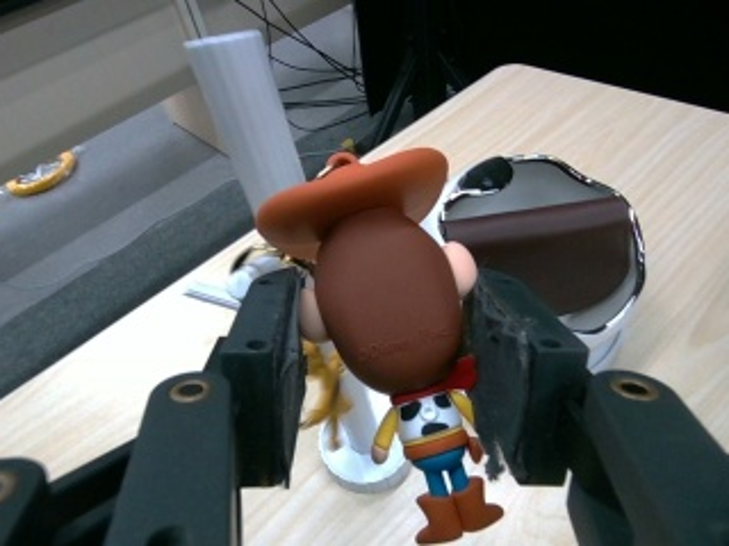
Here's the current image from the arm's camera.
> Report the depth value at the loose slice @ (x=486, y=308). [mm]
I can't tell, because I don't see any loose slice.
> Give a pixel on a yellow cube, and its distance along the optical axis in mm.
I can't spot any yellow cube.
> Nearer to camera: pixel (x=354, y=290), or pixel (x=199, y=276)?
pixel (x=354, y=290)
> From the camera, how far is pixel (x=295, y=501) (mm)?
293 millimeters
